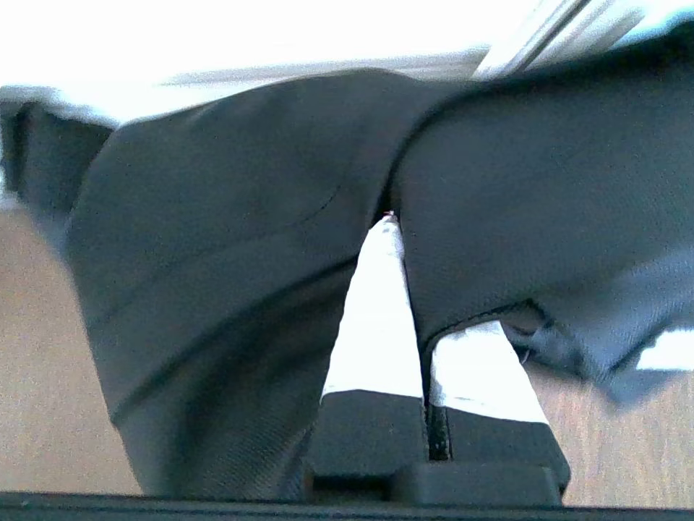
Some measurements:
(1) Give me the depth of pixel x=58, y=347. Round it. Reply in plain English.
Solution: The camera is 20 inches from pixel x=58, y=347.
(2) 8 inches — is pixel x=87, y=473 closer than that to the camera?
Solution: No
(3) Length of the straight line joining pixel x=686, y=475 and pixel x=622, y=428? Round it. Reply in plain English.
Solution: Roughly 4 inches in a straight line.
